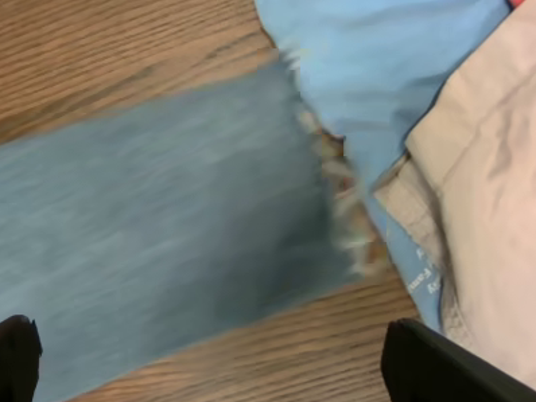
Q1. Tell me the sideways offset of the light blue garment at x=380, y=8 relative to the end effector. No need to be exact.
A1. 90 mm right.

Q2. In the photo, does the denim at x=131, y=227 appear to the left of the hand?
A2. Yes.

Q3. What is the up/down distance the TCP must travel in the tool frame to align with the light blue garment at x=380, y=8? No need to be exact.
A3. 59 mm up.

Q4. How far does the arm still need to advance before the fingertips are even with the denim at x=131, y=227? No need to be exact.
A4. 157 mm.

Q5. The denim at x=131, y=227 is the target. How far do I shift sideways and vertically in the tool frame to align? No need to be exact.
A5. 49 mm left, then 65 mm down.

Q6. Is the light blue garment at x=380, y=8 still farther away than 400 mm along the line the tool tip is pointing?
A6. No.

